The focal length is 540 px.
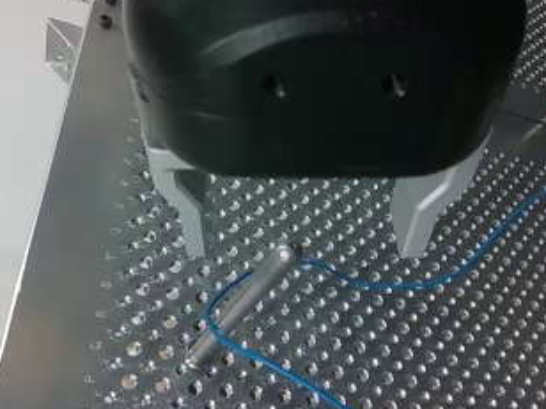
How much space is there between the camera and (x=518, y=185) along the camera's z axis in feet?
1.83

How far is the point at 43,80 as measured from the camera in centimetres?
42.6

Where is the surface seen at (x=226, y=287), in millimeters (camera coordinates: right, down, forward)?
(-33, 58, 376)

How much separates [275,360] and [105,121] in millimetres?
218

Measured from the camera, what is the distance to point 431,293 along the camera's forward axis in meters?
0.44

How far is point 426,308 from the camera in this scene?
43.4 cm

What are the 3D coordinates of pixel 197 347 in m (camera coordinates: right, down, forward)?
(-0.046, 0.089, 0.329)

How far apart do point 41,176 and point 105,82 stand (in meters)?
0.10

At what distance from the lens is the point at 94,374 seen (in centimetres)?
31.6

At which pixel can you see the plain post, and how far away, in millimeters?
(247, 301), 258 millimeters

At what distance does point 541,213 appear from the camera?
1.800 ft

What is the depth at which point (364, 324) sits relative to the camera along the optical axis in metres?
0.40

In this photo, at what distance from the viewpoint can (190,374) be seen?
1.103ft

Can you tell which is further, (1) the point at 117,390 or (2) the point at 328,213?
(2) the point at 328,213

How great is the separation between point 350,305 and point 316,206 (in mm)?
87

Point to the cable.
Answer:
(405, 282)

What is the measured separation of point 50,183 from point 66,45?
15.7 centimetres

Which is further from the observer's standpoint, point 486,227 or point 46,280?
point 486,227

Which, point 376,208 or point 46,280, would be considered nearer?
point 46,280
